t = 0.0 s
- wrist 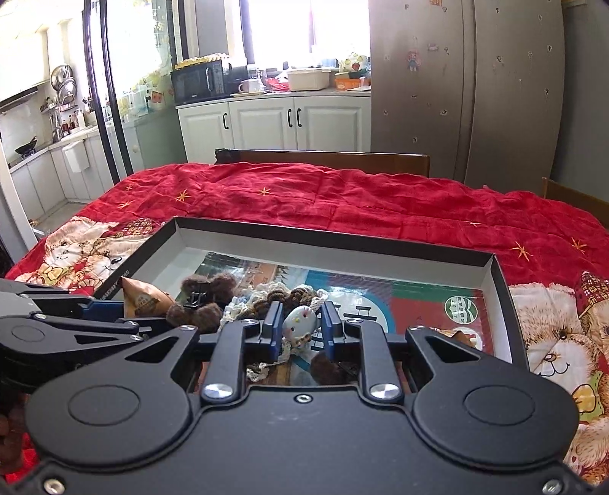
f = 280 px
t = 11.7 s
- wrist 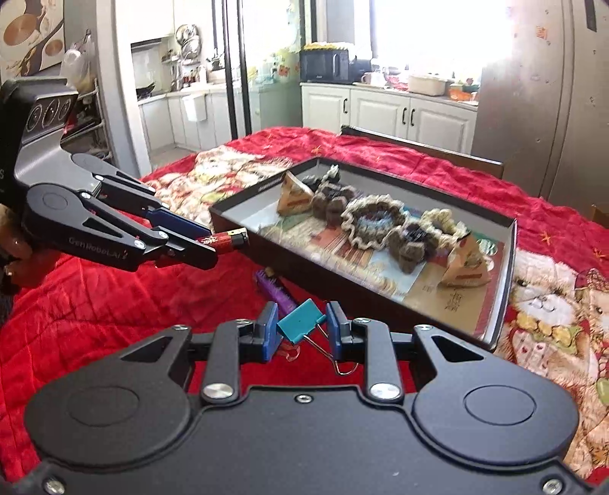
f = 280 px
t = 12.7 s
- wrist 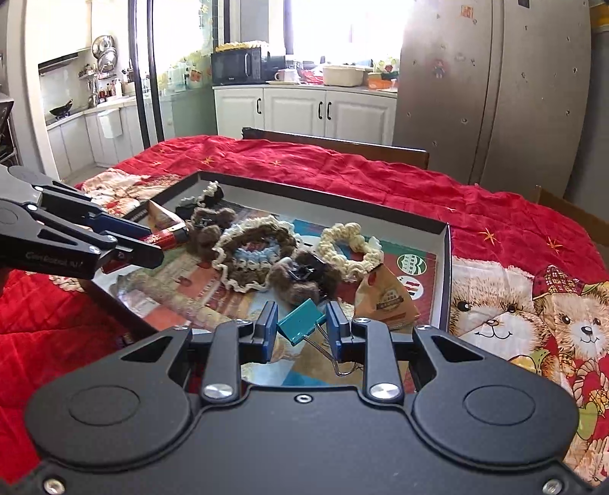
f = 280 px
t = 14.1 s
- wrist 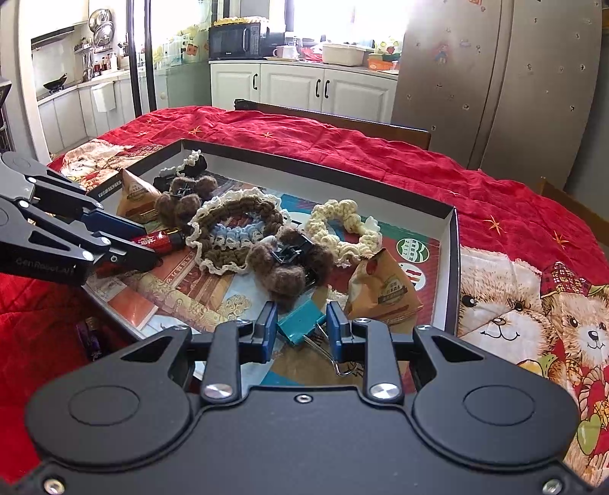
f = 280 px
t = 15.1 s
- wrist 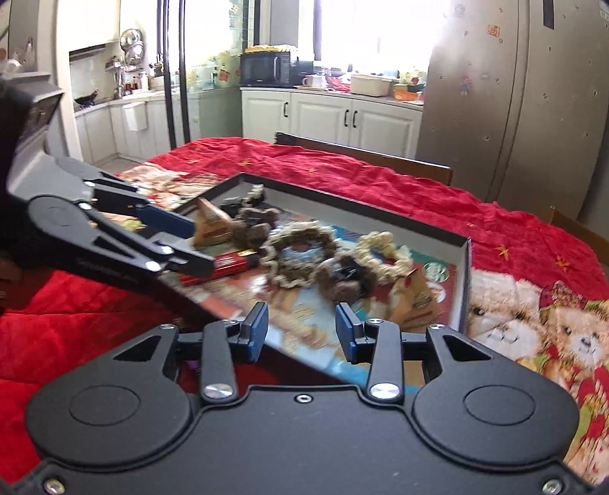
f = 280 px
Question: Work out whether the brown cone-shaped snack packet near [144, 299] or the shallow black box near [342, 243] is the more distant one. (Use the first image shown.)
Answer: The shallow black box

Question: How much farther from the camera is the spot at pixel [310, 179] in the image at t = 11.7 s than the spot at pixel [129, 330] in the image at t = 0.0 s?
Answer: 29.1 cm

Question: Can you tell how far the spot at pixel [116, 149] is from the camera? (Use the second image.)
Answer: 122.0 cm

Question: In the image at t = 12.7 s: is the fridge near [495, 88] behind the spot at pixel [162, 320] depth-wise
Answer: Yes

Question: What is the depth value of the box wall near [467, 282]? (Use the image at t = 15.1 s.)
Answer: 22.7 cm

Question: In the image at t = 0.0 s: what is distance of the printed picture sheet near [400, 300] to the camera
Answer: 21.5 cm

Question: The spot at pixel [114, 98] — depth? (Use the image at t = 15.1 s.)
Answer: 285.1 cm

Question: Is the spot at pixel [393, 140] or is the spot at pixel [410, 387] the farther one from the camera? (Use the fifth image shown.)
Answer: The spot at pixel [393, 140]

